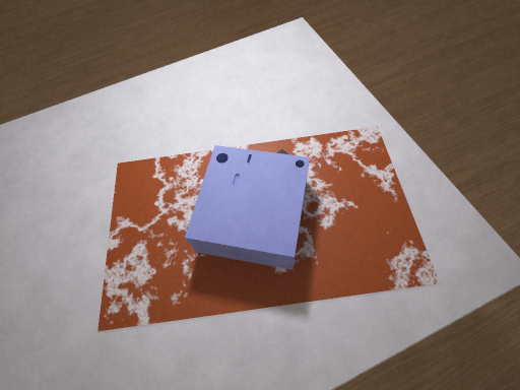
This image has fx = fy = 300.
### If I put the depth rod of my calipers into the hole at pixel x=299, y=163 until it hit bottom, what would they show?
1.2 cm.

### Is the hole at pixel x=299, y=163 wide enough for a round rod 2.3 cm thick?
No.

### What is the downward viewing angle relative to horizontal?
62°.

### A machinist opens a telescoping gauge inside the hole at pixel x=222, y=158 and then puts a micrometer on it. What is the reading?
2.1 cm.

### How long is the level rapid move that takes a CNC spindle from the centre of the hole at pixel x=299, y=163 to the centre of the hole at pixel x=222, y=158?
13.3 cm.

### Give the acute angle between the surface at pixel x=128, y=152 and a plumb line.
90°.

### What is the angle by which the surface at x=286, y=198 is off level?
0°.

